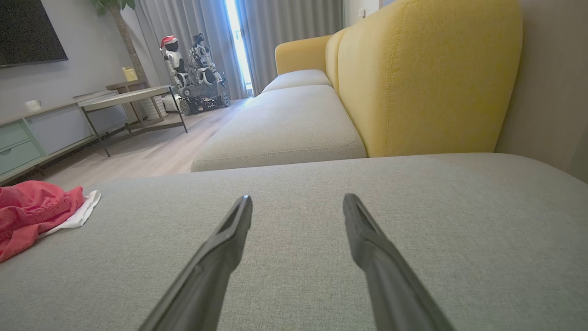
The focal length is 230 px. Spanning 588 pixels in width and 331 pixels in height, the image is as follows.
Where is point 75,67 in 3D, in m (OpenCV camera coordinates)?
(-2.323, -1.236, 2.268)

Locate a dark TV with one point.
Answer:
(28, 31)

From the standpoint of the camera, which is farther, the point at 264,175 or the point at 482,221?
the point at 264,175

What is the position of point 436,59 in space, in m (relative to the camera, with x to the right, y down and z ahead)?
(0.303, -0.265, 0.472)

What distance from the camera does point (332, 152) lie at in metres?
0.656

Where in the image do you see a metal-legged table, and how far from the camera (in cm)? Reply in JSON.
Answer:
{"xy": [128, 98], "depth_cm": 185.2}

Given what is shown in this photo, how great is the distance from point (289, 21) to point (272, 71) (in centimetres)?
71.6

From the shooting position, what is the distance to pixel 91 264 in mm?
298

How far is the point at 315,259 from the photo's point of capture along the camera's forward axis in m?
0.253

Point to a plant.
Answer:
(112, 9)

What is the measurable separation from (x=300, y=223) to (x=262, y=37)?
378.3 cm

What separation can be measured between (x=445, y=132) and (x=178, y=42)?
3.888 meters

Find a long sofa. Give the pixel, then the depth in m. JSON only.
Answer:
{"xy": [413, 92], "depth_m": 0.510}

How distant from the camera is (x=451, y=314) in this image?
0.187 meters

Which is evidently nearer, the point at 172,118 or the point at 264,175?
the point at 264,175

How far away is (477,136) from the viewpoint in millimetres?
548

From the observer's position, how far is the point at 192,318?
0.188ft

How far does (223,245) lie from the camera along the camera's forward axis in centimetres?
8.0

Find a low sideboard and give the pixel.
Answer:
[28, 142]

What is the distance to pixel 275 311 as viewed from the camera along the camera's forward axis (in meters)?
0.213

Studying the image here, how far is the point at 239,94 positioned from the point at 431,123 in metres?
3.647

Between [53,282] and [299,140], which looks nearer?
[53,282]
